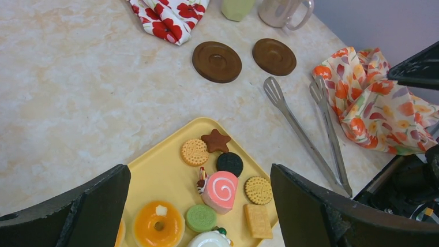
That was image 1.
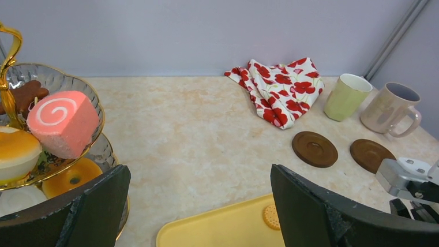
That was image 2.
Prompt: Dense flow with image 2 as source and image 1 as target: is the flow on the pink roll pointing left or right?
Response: right

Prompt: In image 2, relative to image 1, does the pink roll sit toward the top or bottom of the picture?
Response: top

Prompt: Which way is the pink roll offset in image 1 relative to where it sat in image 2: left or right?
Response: right

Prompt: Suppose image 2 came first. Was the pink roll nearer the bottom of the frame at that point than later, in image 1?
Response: no

